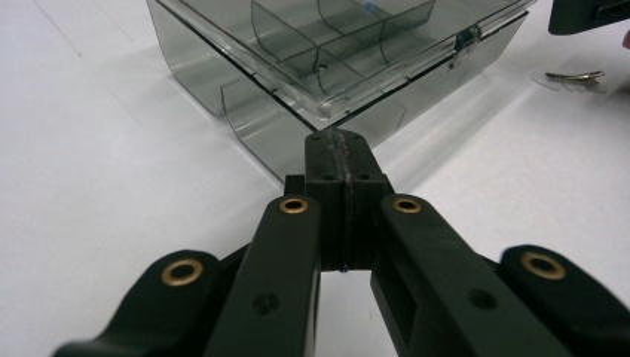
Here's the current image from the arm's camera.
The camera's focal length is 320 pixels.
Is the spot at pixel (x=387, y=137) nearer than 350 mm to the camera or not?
Yes
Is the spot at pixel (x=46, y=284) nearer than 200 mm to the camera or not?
Yes
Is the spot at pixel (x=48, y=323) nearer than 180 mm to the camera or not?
Yes
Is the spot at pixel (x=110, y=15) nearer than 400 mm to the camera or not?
Yes
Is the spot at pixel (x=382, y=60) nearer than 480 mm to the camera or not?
Yes
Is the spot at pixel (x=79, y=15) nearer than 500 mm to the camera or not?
Yes
